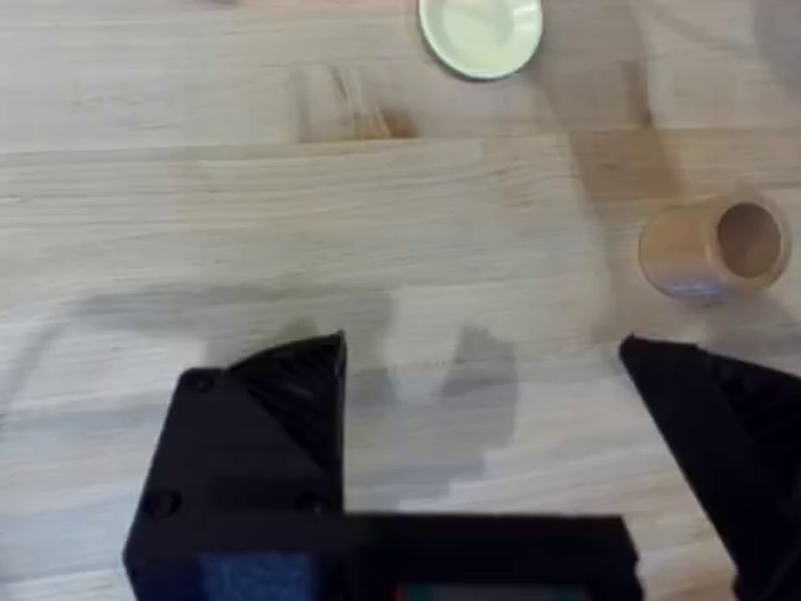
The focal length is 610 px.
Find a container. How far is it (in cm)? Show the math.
Position in the image: (713, 249)
Endpoints: (702, 198), (724, 298)
Apparent size = √((724 − 702)² + (298 − 198)²) = 102 px
Real size ≈ 6.0 cm
Depth = focal length × real size ÷ apparent size = 610 × 6.0 ÷ 102 = 35.9 cm
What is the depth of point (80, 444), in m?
0.329
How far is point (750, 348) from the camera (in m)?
0.413
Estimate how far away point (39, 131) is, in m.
0.331
